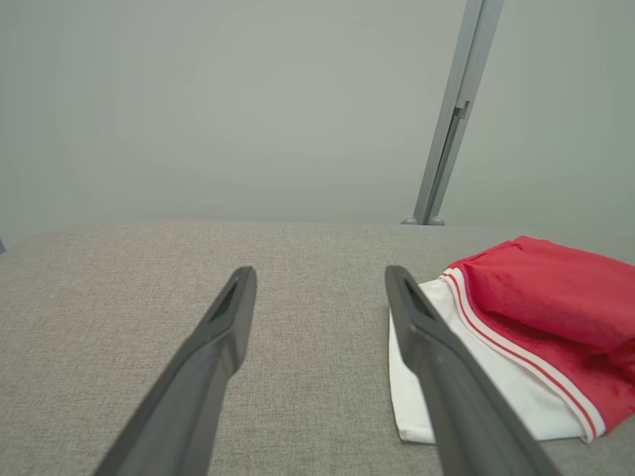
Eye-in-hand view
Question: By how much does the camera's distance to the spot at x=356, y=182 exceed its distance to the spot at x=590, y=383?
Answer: 50.9 cm

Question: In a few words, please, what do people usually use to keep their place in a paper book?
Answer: A bookmark.

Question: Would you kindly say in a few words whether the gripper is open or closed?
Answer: It is open.

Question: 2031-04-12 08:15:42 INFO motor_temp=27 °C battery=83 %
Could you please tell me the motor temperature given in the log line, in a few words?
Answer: 27 °C

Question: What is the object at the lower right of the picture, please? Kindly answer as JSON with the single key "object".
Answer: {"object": "red and white fabric item"}

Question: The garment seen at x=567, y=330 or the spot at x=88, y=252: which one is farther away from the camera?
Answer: the spot at x=88, y=252

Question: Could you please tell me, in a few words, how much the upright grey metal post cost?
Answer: Sorry, the photo can't show that.

